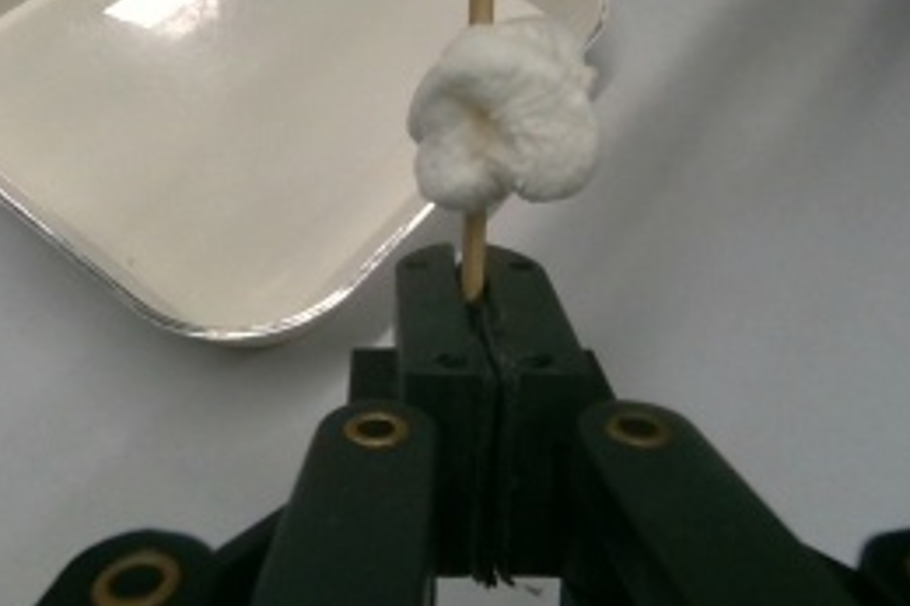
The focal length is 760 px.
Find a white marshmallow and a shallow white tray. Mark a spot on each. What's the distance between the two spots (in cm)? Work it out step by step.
White marshmallow: pixel (502, 127), depth ≈ 8.7 cm
Shallow white tray: pixel (159, 57), depth ≈ 20.6 cm
Offset in the image plane ≈ 8.5 cm
Depth offset = 20.6 - 8.7 = 11.9 cm
Straight-line distance = sqrt(offset in the image plane^2 + depth offset^2) = sqrt(8.5^2 + 11.9^2) = 14.6 cm
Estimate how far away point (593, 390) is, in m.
0.080
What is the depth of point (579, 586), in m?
0.075
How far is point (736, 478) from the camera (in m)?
0.064
